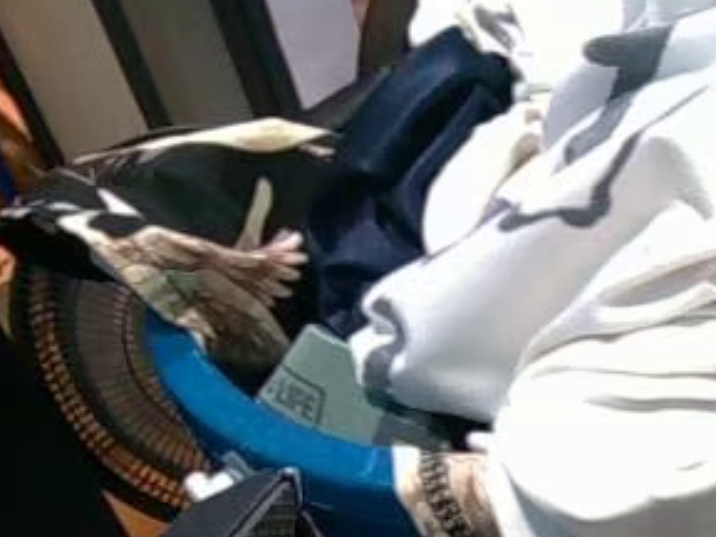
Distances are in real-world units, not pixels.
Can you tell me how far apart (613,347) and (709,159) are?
0.153ft

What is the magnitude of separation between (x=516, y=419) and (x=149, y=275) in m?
0.157

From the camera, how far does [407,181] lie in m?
0.338

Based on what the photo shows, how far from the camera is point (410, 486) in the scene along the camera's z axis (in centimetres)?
24.9

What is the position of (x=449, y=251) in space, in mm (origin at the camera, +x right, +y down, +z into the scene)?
(25, -4, 272)

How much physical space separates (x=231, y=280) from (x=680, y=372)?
18.8cm

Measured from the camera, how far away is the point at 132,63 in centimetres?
129.3

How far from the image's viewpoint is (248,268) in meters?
0.357

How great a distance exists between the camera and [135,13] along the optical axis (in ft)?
4.386

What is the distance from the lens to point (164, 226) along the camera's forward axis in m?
0.367

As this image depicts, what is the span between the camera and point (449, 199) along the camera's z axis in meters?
0.312

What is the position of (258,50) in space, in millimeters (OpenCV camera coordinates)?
(-117, -265, 1303)

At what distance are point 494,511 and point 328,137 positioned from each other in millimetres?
234

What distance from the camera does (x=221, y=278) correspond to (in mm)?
351

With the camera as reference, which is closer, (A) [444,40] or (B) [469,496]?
(B) [469,496]

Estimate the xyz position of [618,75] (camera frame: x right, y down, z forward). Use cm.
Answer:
(6.7, -4.9, 25.6)

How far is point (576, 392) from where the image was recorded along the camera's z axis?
0.700 ft

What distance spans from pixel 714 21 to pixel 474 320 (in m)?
0.095

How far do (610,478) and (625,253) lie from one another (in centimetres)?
5.9

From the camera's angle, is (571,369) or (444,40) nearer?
(571,369)
